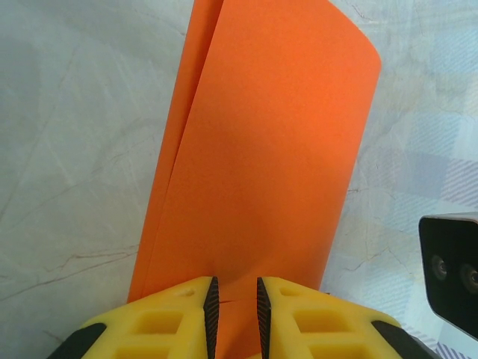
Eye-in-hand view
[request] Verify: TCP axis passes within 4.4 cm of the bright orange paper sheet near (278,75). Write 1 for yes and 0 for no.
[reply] 0
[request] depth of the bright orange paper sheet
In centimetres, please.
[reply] 9.4
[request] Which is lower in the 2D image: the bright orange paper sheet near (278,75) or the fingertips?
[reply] the fingertips
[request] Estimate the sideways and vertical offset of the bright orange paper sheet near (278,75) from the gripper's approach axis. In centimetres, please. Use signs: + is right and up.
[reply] (1.3, 6.1)
